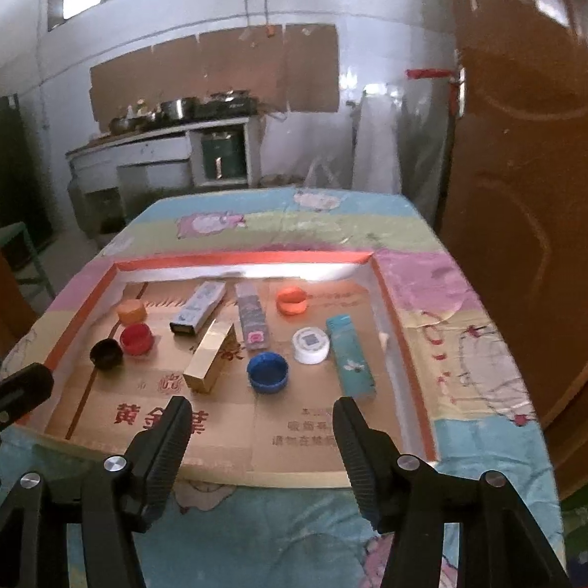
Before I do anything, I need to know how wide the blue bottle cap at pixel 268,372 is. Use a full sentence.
A grasp on the blue bottle cap at pixel 268,372 requires a jaw opening of about 3.0 cm.

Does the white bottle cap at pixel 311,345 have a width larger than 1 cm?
yes

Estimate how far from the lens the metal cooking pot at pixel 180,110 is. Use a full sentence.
The estimated depth of the metal cooking pot at pixel 180,110 from the camera is 138.7 cm.

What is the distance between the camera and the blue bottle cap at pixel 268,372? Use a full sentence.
The camera sees the blue bottle cap at pixel 268,372 at a depth of 22.5 cm.

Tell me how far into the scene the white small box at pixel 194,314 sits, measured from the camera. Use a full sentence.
From where the picture was taken, the white small box at pixel 194,314 is about 27.0 cm away.

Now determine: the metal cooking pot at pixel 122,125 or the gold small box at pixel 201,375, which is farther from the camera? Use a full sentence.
When the metal cooking pot at pixel 122,125 and the gold small box at pixel 201,375 are compared by camera distance, the farther is the metal cooking pot.

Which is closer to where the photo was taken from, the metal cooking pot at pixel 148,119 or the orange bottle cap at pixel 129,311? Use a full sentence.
In the depth comparison of the metal cooking pot at pixel 148,119 and the orange bottle cap at pixel 129,311, the closer one is the orange bottle cap.

